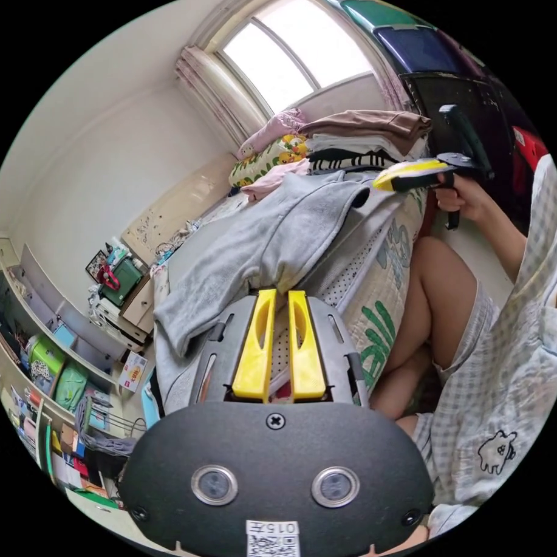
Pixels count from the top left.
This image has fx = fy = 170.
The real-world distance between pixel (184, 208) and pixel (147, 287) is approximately 1.88 meters.
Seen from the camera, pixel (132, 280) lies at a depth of 2.42 meters.
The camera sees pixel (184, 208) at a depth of 3.21 meters.
